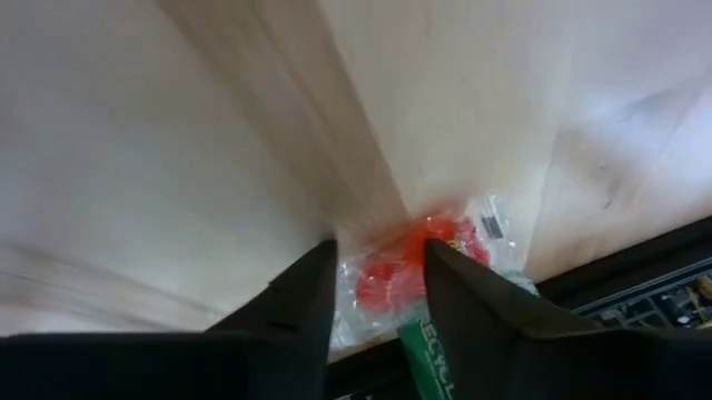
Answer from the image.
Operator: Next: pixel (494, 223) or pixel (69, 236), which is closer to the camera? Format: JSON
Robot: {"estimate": "pixel (69, 236)"}
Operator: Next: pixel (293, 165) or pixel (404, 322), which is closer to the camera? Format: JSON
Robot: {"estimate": "pixel (293, 165)"}
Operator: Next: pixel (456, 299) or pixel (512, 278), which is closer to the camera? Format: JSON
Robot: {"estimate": "pixel (456, 299)"}
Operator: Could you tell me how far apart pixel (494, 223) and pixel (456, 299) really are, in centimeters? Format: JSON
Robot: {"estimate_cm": 4.8}
